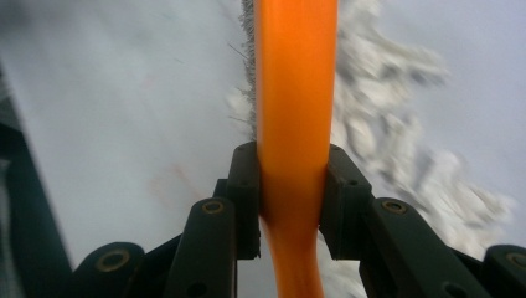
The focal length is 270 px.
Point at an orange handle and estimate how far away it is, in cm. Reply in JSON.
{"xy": [294, 22], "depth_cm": 7.2}
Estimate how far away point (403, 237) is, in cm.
5.9
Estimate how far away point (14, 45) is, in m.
0.246
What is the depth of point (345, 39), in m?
0.189
